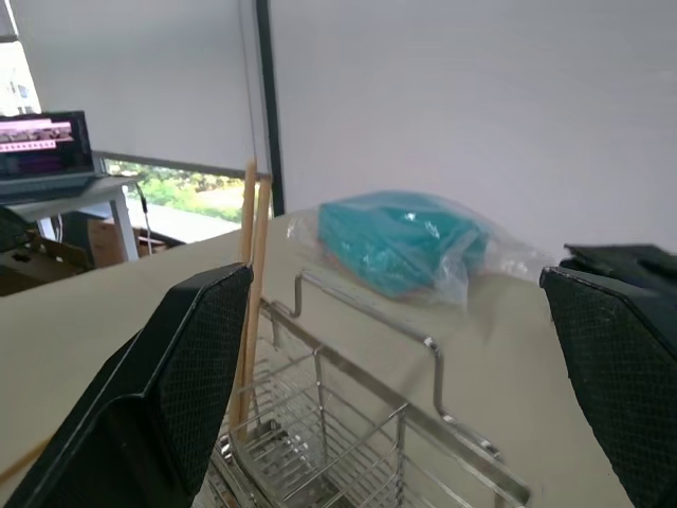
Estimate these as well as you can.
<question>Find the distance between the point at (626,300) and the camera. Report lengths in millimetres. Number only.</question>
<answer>73</answer>
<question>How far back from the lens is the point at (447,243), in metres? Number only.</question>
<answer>0.567</answer>
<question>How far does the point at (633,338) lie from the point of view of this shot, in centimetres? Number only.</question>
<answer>6.9</answer>
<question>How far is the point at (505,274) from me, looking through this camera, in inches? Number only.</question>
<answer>22.9</answer>
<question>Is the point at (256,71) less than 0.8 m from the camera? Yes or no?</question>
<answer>no</answer>
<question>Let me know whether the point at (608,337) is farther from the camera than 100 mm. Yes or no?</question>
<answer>no</answer>
